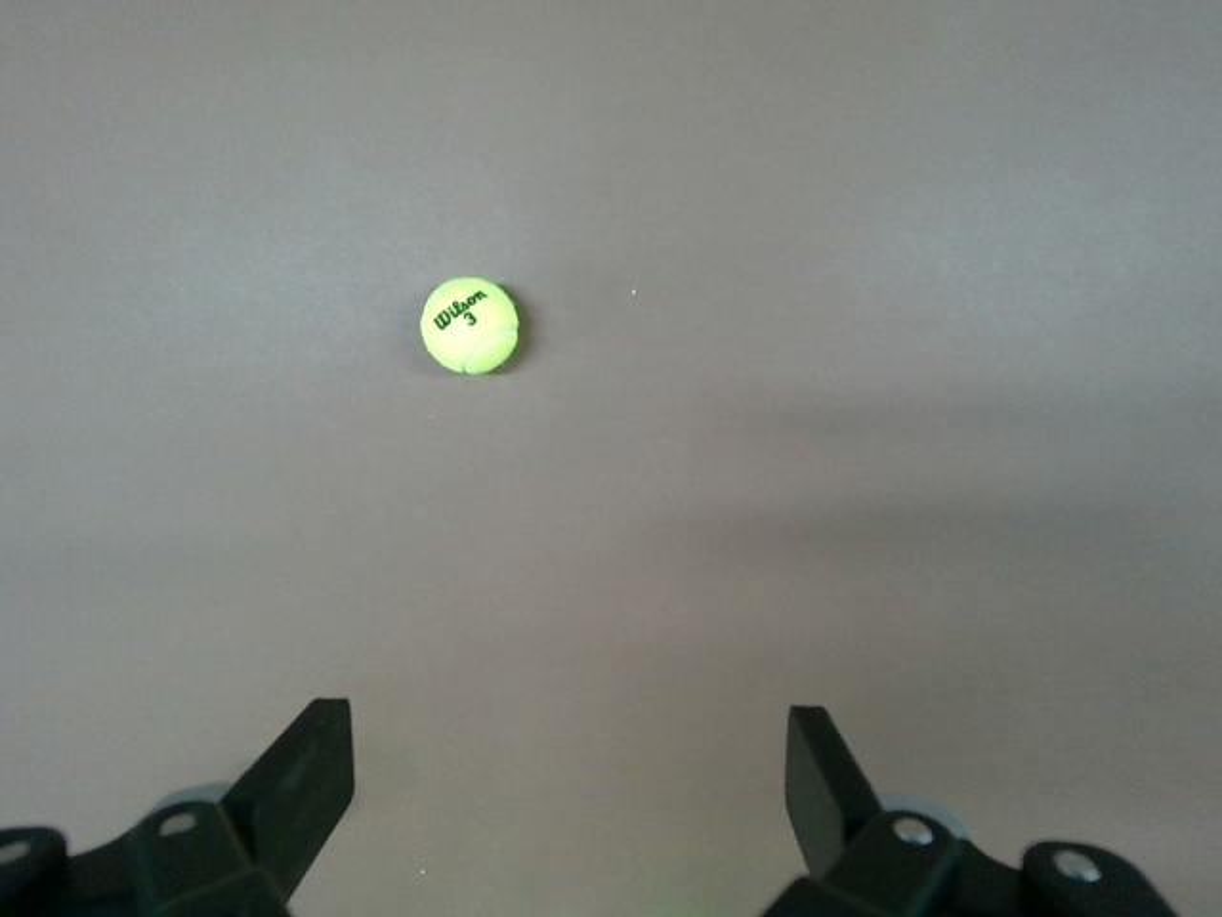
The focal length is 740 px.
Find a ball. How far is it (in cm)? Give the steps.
Position in the image: (468, 323)
Edges: (421, 325), (518, 325)
Apparent span = 518 - 421 = 97 px
Physical span ≈ 6.7 cm
Depth = focal length * physical span / apparent span = 740 * 6.7 / 97 = 51.1 cm
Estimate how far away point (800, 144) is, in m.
0.54
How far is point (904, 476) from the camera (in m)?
0.59
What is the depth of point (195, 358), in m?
0.57
